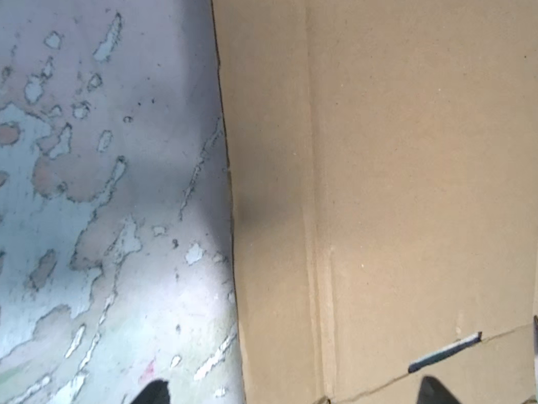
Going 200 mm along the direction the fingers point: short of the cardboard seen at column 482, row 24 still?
No.

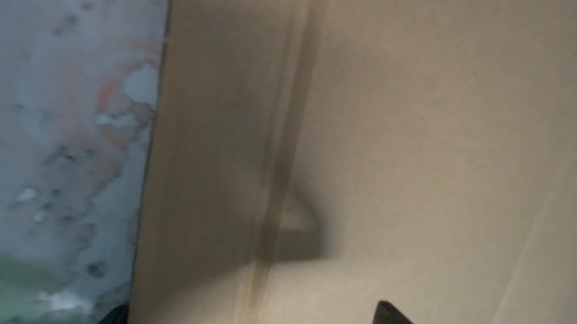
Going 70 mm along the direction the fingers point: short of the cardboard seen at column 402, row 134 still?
No.

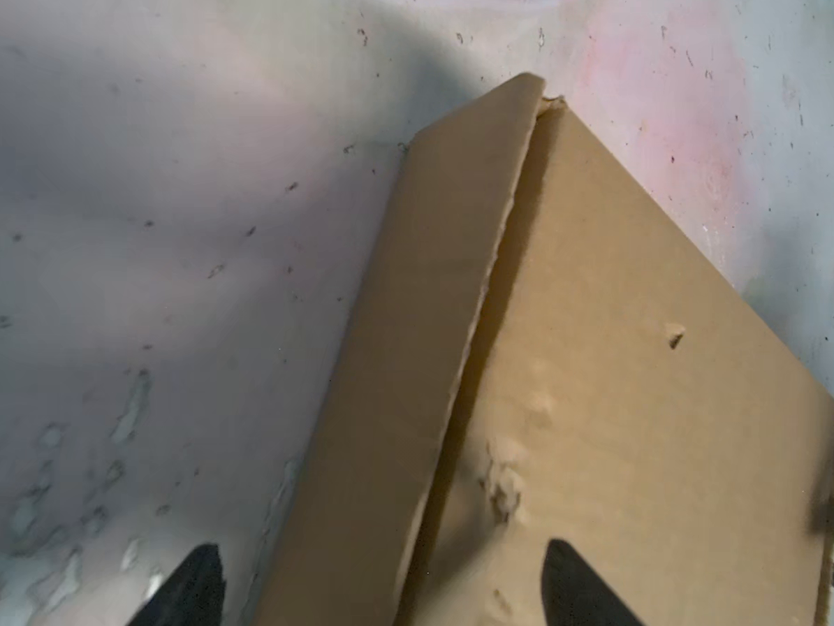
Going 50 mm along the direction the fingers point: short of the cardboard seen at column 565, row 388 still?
No.

